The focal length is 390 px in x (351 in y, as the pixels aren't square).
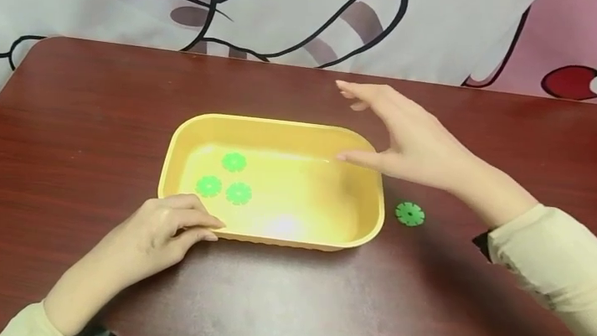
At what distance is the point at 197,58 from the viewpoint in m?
0.614

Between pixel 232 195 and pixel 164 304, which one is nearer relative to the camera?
pixel 164 304

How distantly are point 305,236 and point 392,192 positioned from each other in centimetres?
14.3

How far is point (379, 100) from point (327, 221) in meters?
0.179

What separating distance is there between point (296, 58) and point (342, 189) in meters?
0.250

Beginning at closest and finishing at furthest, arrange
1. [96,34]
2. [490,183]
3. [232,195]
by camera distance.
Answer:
[490,183] → [232,195] → [96,34]

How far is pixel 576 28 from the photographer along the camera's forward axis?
1.834 feet

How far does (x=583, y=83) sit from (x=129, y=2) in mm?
680

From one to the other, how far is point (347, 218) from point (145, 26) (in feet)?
1.408

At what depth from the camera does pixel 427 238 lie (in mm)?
508

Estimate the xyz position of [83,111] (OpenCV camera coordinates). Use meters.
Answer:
(-0.311, -0.090, 0.521)

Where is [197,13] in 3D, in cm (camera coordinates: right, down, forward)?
(-14.5, -24.9, 53.7)

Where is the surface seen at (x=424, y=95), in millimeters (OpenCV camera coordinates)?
(196, -129, 653)

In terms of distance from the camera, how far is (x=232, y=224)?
0.465 m

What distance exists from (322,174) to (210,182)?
14.5 cm

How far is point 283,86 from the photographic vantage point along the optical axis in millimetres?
612

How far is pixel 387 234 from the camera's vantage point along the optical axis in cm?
50.1

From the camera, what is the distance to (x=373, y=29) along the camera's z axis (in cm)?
55.9

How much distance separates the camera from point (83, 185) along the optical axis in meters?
0.472

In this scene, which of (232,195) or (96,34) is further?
(96,34)

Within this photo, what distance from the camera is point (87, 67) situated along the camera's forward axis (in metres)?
0.567

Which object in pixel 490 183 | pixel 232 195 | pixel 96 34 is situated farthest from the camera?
pixel 96 34

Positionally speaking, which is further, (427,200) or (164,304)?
(427,200)
